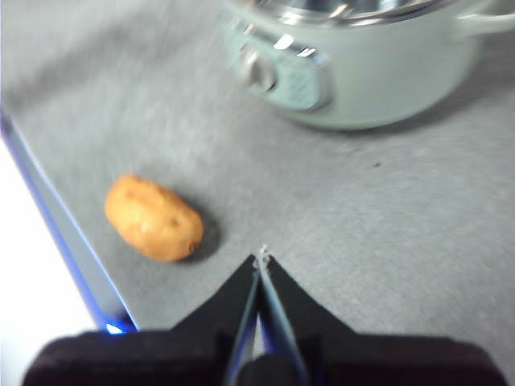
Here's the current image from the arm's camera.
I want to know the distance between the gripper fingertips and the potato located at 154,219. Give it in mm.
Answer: Approximately 187 mm.
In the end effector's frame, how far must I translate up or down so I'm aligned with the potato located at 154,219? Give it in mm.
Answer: It's 56 mm down in the gripper's frame.
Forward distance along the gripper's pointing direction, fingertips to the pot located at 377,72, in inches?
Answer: Still 6.9 in.
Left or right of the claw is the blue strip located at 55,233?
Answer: Left, as far as I can tell.
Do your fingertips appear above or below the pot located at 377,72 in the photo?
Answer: The fingertips appear below the pot located at 377,72 in the photo.
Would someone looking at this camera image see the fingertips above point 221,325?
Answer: Yes.
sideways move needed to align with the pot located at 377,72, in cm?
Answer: Close to 8.7 cm right.
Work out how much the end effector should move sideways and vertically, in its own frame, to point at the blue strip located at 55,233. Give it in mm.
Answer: Shift 209 mm left and 100 mm down.
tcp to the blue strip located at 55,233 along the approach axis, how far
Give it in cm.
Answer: Around 21.2 cm forward.
